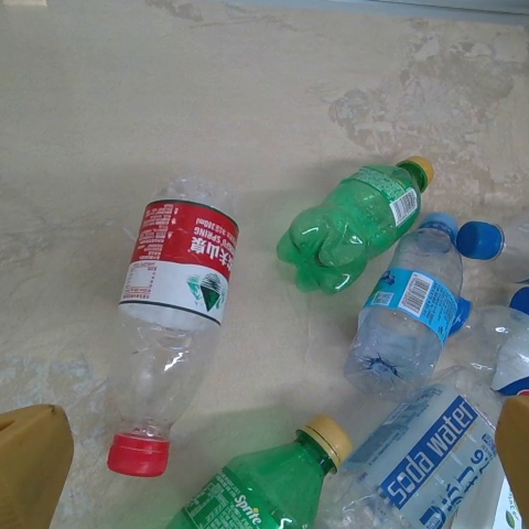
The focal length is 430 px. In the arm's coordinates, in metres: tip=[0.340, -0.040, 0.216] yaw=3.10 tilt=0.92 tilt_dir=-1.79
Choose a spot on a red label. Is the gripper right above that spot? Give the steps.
Red label: at (181, 231)
Where the gripper would land: (205, 449)
Error right in the picture: about -0.029 m
Error up in the picture: about 0.113 m
Picture right, in the arm's axes = (cos(yaw), sin(yaw)) = (cos(3.10), sin(3.10)) = (-0.999, 0.042)
Picture up, in the arm's axes = (-sin(yaw), cos(yaw)) = (-0.042, -0.999)
Move = error right * picture right + error up * picture up = -0.029 * (-0.999, 0.042) + 0.113 * (-0.042, -0.999) = (0.024, -0.114) m
Goal = tip + move = (0.340, -0.040) + (0.024, -0.114) = (0.364, -0.154) m
Length of the move = sqrt(0.024^2 + (-0.114)^2) = 0.116 m
Lined up (within 0.02 m)? 0.116 >= 0.02, so no
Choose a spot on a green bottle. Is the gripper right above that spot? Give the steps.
Green bottle: at (332, 239)
Where the gripper would land: (205, 449)
Error right in the picture: about 0.067 m
Error up in the picture: about 0.124 m
Picture right, in the arm's axes = (cos(yaw), sin(yaw)) = (cos(3.10), sin(3.10)) = (-0.999, 0.042)
Picture up, in the arm's axes = (-sin(yaw), cos(yaw)) = (-0.042, -0.999)
Move = error right * picture right + error up * picture up = 0.067 * (-0.999, 0.042) + 0.124 * (-0.042, -0.999) = (-0.072, -0.121) m
Goal = tip + move = (0.340, -0.040) + (-0.072, -0.121) = (0.268, -0.161) m
Length of the move = sqrt((-0.072)^2 + (-0.121)^2) = 0.141 m
Lined up (within 0.02 m)? 0.141 >= 0.02, so no
